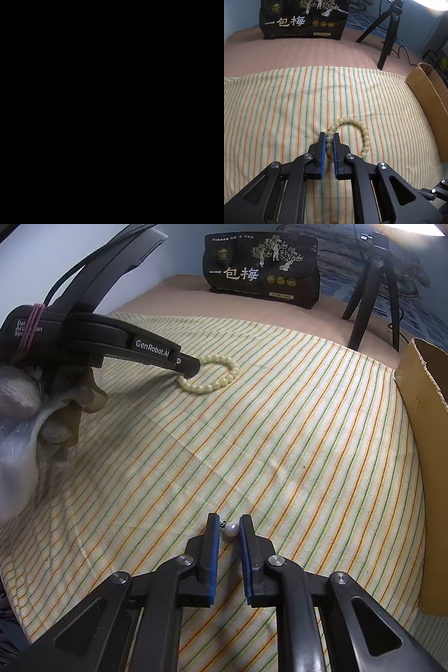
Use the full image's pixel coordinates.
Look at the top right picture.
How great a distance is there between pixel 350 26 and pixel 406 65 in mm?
322

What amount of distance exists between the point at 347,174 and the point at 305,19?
313 millimetres

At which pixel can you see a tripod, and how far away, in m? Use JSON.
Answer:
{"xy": [388, 34], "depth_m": 0.179}

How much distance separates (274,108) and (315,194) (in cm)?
12.1

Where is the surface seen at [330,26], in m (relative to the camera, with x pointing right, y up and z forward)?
(-0.011, 0.220, 0.209)

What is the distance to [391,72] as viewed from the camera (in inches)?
9.35

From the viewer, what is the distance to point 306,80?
0.157 meters

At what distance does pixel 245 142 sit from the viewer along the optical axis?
0.095 metres

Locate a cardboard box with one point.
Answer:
(435, 110)

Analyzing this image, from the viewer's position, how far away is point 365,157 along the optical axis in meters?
0.125

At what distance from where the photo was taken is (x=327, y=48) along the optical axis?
0.716 feet

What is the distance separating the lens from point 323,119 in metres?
0.136

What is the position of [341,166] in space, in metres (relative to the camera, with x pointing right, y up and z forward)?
(0.005, -0.042, 0.074)

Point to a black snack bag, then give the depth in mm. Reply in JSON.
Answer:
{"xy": [303, 18], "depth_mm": 181}

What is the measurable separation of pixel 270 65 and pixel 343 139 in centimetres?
18.3

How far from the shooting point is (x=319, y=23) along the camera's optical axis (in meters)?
0.198

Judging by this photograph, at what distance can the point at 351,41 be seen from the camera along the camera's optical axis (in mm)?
270

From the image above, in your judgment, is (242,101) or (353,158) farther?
(242,101)

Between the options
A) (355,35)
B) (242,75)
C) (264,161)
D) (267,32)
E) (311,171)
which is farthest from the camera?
(355,35)

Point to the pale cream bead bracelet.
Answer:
[364,132]

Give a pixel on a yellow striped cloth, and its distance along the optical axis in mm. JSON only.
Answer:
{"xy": [259, 112], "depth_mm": 117}

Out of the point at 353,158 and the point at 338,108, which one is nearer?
the point at 353,158
